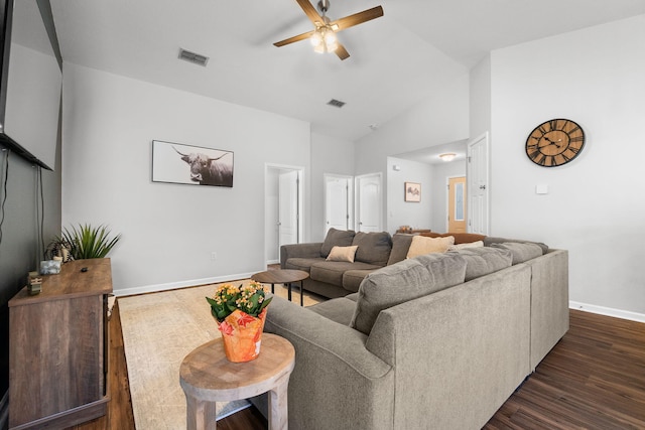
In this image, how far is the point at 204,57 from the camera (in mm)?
3641

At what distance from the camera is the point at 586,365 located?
6.78 feet

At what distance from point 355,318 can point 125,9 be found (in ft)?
12.1

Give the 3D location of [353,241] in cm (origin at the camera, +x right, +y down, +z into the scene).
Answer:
(43, 37, 398)

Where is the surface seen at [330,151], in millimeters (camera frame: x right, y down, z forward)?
(168, -1412, 6328)

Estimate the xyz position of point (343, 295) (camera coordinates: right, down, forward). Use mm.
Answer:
(235, 918, 3242)

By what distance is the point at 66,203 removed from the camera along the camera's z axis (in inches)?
135

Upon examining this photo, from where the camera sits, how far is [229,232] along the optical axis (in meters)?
4.64

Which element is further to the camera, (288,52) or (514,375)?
(288,52)

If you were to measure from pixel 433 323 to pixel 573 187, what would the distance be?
341 cm

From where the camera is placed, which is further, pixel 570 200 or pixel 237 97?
pixel 237 97

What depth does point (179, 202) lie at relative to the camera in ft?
13.7

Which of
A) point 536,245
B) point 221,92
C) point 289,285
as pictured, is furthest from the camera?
point 221,92

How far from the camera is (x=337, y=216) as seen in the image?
6871 mm

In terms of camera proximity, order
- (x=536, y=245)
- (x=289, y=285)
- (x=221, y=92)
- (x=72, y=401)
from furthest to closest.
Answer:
(x=221, y=92)
(x=289, y=285)
(x=536, y=245)
(x=72, y=401)

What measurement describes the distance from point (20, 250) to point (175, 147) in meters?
2.53

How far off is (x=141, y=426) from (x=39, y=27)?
257 cm

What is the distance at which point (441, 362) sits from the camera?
1.13m

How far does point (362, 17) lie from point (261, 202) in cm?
323

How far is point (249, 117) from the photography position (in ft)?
15.9

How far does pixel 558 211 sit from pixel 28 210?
5148 mm

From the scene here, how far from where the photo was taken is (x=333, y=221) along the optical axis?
6.91 m

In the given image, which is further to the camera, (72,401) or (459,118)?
(459,118)
